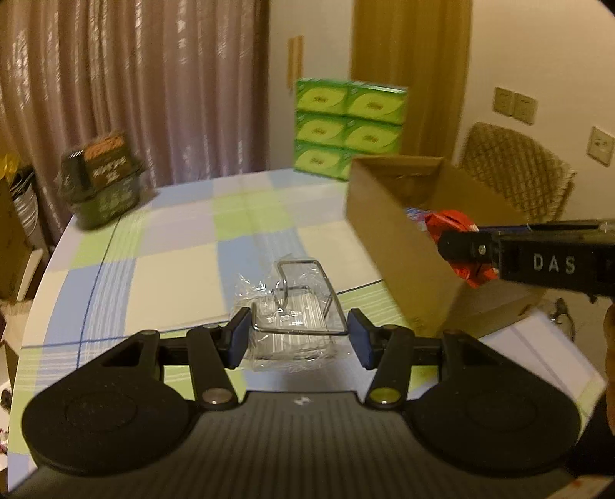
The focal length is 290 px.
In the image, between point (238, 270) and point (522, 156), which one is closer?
point (238, 270)

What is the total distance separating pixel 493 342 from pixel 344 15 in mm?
856

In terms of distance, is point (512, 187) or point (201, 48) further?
point (201, 48)

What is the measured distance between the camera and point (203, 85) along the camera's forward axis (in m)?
1.184

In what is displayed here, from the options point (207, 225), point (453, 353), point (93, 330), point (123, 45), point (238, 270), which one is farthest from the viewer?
point (123, 45)

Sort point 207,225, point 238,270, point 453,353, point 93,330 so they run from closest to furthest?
1. point 453,353
2. point 93,330
3. point 238,270
4. point 207,225

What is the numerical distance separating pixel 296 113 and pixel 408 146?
1.400ft

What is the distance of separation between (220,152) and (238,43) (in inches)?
23.58

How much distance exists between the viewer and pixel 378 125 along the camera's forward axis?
606mm

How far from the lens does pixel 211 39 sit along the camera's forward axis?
3.516 feet

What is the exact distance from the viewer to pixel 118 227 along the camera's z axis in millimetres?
501

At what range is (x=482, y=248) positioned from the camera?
0.424 ft

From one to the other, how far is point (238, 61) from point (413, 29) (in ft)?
2.932

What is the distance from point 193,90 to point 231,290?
123.6 centimetres

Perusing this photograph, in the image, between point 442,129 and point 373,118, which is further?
point 442,129

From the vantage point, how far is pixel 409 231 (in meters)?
0.329

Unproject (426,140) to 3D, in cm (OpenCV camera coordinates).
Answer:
(42.0, -38.3, 90.5)

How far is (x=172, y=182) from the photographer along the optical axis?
1413 millimetres

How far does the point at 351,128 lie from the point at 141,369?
0.669 m

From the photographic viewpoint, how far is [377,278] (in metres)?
0.434

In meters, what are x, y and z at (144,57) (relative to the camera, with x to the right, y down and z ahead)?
(-0.771, -0.907, 0.967)

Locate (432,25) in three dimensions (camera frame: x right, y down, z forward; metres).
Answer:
(0.406, -0.724, 0.654)

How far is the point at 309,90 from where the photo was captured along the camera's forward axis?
0.621 metres
